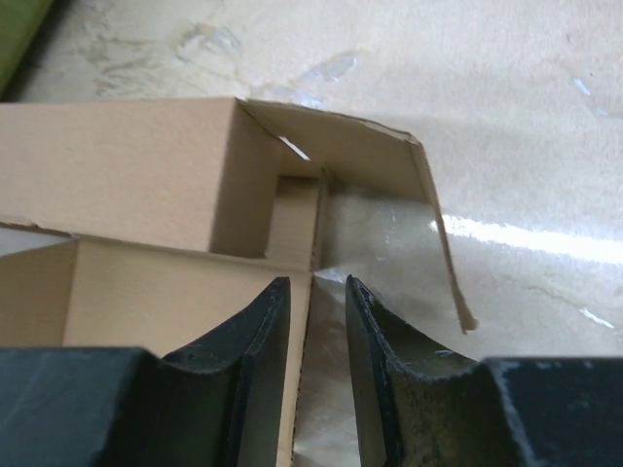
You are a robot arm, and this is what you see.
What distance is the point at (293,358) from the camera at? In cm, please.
19.7 cm.
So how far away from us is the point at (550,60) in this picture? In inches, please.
6.6 in.
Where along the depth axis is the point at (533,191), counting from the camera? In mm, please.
167 mm.
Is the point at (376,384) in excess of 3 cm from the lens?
Yes.
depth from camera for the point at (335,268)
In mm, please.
195 mm.
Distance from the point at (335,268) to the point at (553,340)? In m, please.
0.101 m.
